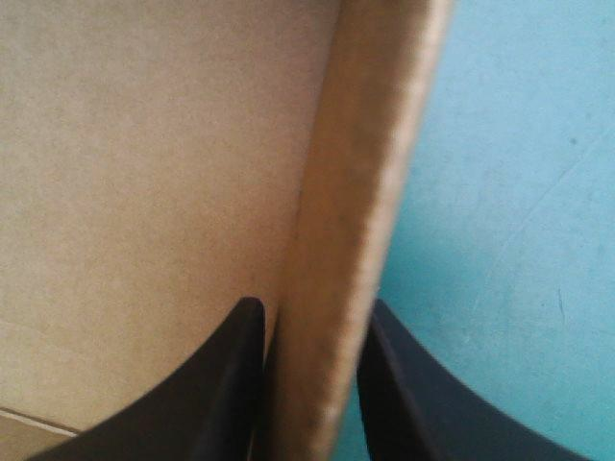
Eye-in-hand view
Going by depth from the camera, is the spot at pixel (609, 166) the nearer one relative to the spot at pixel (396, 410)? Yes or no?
No.
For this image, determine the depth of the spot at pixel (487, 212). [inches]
6.2
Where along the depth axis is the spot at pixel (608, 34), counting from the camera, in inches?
5.8
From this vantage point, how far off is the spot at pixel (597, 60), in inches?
5.9
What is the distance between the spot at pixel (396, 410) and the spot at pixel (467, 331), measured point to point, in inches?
3.6
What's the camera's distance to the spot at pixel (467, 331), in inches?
6.4
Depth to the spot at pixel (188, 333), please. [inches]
6.4
